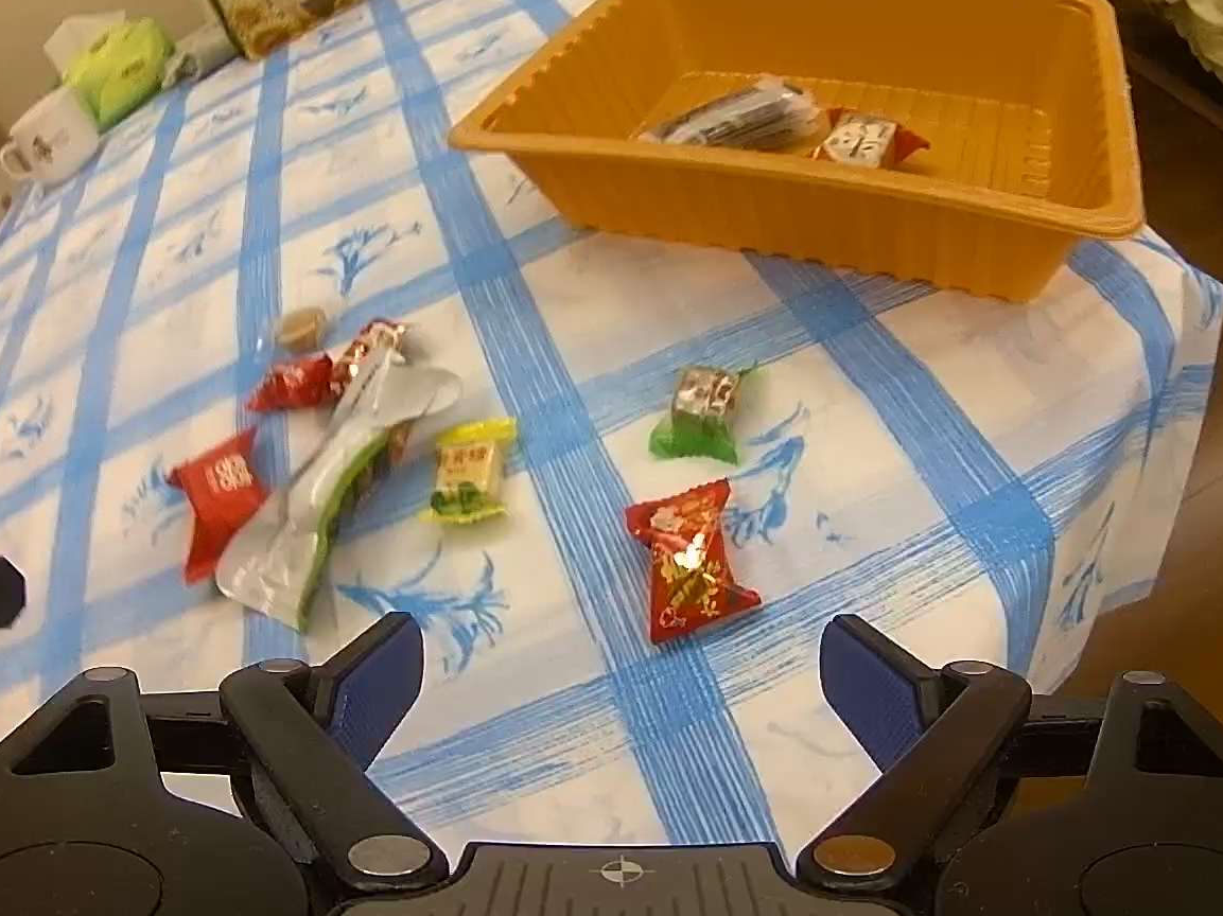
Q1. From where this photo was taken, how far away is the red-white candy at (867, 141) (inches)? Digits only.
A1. 12.5

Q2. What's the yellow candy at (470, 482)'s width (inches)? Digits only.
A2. 1.0

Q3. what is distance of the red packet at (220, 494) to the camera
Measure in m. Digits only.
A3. 0.280

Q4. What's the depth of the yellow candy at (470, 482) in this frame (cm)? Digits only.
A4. 27.1

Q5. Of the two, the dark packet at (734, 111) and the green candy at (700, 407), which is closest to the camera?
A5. green candy

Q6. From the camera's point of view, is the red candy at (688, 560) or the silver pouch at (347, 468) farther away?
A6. silver pouch

